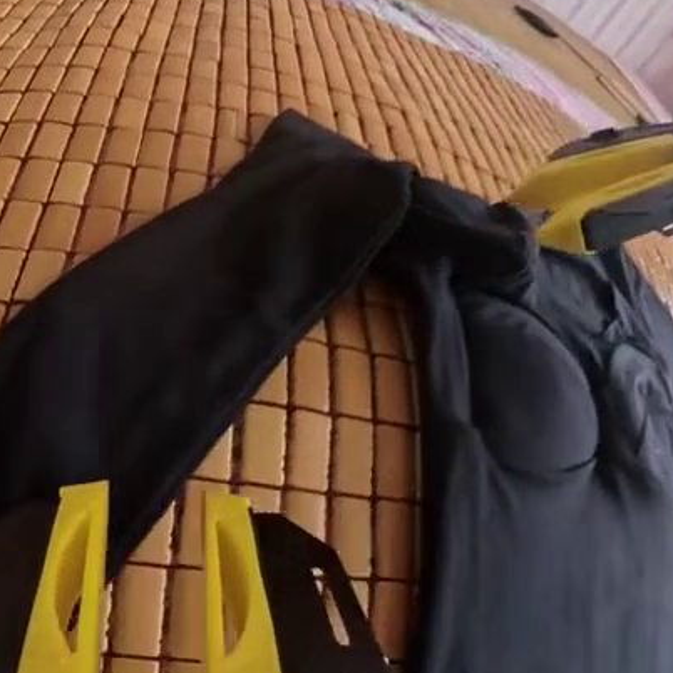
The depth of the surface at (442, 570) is 24 centimeters.
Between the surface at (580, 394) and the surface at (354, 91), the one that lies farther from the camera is the surface at (354, 91).
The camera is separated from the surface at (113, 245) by 25 centimeters.
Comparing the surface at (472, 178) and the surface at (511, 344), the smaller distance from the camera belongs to the surface at (511, 344).
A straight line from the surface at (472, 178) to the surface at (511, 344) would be 21 centimeters long.
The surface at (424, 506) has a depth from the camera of 25 centimeters.
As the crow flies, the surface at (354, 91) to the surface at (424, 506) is 40 centimeters.
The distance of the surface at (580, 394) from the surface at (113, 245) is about 33 centimeters.
